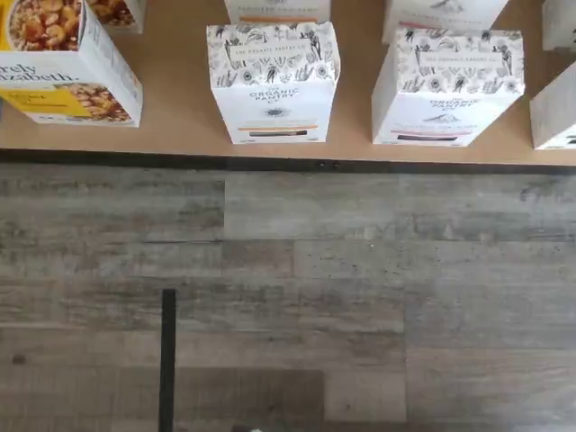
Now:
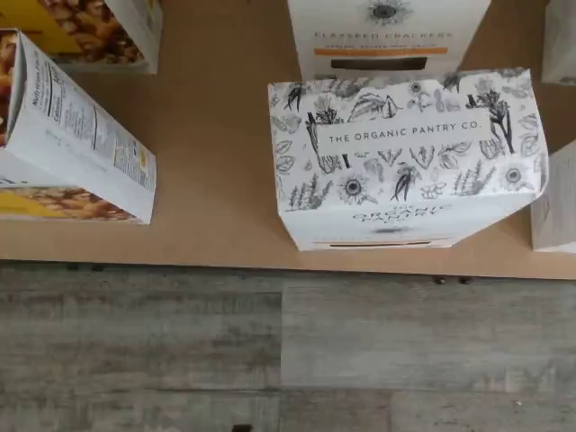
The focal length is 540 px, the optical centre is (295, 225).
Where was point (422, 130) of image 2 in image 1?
[279, 48]
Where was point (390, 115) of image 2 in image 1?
[265, 41]
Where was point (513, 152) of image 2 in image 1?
[321, 59]
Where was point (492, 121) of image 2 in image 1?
[311, 44]
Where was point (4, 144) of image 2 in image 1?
[77, 50]
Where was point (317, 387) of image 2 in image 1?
[247, 239]
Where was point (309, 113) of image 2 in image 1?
[226, 40]
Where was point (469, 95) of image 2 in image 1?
[301, 32]
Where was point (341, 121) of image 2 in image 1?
[241, 44]
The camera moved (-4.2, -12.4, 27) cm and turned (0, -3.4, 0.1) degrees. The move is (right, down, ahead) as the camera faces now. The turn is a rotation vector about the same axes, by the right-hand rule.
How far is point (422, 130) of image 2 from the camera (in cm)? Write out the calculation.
Same point in image 1: (279, 48)
Lens distortion: small
With the camera's turn undone = (279, 48) rotated by (0, 3.4, -0.1) degrees = (311, 48)
Disparity in x = 311 - 422 = -111 px
Pixels from centre = 311 - 295 = 16 px
Depth = (focal length * move right - pixels from centre * move ahead) / disparity = (540 * (-4.2) - 16 * 27) / (-111) = (-2268 - 432) / (-111) = -2700 / (-111) = 24.3 cm
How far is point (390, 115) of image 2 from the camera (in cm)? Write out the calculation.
Same point in image 1: (265, 41)
Lens distortion: small
With the camera's turn undone = (265, 41) rotated by (0, 3.4, -0.1) degrees = (297, 41)
Disparity in x = 297 - 390 = -93 px
Pixels from centre = 297 - 295 = 2 px
Depth = (focal length * move right - pixels from centre * move ahead) / disparity = (540 * (-4.2) - 2 * 27) / (-93) = (-2268 - 54) / (-93) = -2322 / (-93) = 25.0 cm
